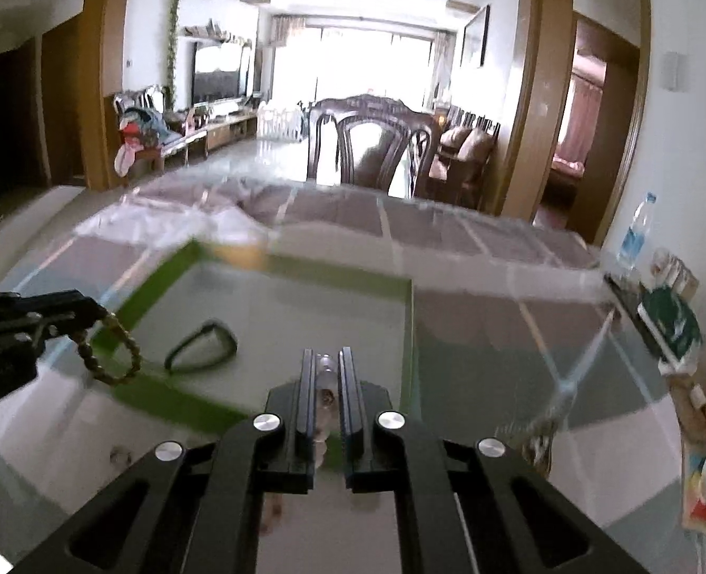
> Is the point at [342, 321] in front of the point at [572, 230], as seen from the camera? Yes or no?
yes
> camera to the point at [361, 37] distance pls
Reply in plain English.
Maybe 4.45 metres.
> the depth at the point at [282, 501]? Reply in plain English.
Estimated at 0.21 metres.
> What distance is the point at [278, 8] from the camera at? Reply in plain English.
Roughly 3.94 metres from the viewpoint.
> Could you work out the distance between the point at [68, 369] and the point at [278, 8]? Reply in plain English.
About 6.19 metres.
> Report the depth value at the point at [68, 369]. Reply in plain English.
I'd say 0.25 metres.
